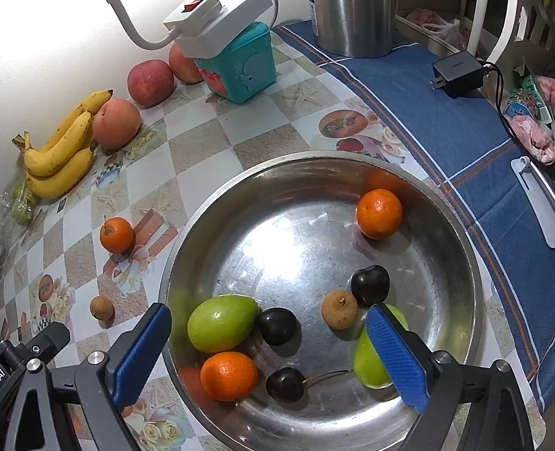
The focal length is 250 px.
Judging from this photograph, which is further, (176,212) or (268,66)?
(268,66)

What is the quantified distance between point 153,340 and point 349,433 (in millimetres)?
147

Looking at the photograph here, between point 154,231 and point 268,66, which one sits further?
point 268,66

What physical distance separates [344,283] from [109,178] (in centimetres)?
29.9

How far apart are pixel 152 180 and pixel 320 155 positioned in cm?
18.2

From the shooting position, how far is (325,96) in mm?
251

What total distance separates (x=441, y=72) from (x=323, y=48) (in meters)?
0.175

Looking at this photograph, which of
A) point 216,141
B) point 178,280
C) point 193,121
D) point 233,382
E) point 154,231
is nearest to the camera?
point 233,382

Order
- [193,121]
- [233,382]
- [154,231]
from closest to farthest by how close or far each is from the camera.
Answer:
[233,382] → [154,231] → [193,121]

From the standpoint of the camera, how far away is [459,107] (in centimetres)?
22.3

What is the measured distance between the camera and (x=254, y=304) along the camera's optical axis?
0.163m

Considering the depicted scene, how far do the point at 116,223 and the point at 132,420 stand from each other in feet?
0.648

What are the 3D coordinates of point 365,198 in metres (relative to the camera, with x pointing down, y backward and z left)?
(-0.020, -0.170, -0.063)

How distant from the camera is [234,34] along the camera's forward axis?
0.610 feet

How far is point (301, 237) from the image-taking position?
196mm

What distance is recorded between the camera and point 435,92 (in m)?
0.236

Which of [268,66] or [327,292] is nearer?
[327,292]

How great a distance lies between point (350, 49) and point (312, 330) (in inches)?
13.71

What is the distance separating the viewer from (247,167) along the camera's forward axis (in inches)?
8.95

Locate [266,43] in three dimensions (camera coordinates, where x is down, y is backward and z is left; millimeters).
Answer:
(-201, -218, 10)

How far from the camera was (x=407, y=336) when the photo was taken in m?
0.080

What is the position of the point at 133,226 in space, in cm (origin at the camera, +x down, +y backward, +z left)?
(-0.1, -22.9, 15.0)

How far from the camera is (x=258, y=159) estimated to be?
229mm
